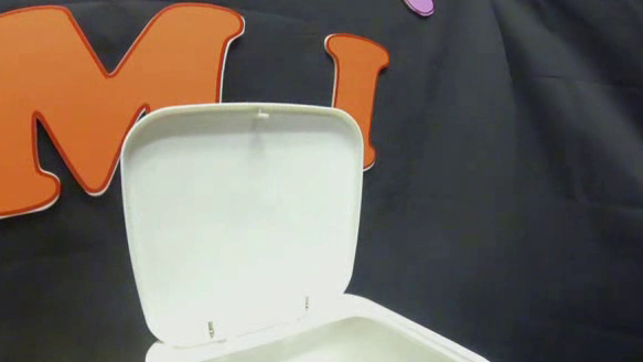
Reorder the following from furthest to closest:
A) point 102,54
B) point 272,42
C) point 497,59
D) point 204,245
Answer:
point 497,59
point 272,42
point 102,54
point 204,245

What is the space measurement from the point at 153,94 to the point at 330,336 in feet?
1.28

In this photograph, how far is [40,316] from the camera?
33.3cm

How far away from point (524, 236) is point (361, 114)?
45.1cm

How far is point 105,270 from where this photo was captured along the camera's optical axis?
401 millimetres

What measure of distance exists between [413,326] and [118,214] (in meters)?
0.39

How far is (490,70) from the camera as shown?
0.75 meters

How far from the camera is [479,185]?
0.76m

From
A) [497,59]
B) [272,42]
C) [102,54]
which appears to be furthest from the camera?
[497,59]

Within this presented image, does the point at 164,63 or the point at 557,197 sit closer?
the point at 164,63

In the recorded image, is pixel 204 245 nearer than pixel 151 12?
Yes

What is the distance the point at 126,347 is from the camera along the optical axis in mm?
429

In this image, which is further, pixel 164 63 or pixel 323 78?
pixel 323 78

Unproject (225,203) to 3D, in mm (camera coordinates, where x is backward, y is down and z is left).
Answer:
(-243, 17, 68)

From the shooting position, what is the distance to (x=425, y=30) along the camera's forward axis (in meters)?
0.77

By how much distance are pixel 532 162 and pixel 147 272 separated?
770 mm

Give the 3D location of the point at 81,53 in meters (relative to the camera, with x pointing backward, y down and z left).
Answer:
(-0.338, -0.202, 0.275)

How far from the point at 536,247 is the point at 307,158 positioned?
63.5 cm

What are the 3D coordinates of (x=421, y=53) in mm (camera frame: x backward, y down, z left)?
(-759, -347, -238)

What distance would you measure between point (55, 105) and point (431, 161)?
743 millimetres

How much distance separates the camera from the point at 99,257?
0.40 m

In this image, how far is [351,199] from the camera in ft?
1.03

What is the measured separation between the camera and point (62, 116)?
0.34 m
